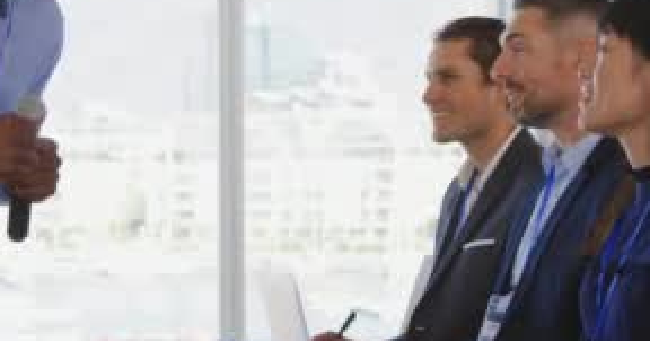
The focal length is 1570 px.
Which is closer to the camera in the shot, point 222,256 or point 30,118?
point 30,118

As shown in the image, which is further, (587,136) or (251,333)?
(251,333)

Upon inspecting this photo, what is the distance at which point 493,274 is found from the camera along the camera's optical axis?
3.48m

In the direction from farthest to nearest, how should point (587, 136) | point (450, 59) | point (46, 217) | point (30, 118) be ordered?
point (46, 217)
point (450, 59)
point (587, 136)
point (30, 118)

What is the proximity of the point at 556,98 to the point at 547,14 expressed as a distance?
8.4 inches

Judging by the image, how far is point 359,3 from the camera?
726 cm

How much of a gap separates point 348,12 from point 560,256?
4.34 m

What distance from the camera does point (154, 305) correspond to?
7.05m

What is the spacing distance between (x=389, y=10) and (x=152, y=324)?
5.90ft

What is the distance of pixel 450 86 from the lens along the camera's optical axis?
3956 mm

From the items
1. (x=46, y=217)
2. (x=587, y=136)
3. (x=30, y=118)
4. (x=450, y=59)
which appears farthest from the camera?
(x=46, y=217)

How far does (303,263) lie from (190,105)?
0.89 m

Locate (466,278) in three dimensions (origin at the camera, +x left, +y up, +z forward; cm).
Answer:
(-32, -24, 352)

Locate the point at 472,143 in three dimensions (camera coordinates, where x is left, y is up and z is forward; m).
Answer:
(-0.37, 0.07, 3.93)

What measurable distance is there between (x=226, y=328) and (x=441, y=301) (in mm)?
3558

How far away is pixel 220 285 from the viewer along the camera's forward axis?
7.09m

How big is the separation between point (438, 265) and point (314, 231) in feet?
11.6

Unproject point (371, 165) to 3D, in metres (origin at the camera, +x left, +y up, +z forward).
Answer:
(-0.21, 0.02, 7.26)

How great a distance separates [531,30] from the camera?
11.7 feet

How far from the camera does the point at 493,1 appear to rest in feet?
24.1

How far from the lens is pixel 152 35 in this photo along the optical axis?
23.2 feet

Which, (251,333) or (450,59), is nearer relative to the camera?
(450,59)

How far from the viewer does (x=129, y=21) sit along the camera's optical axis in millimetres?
7042
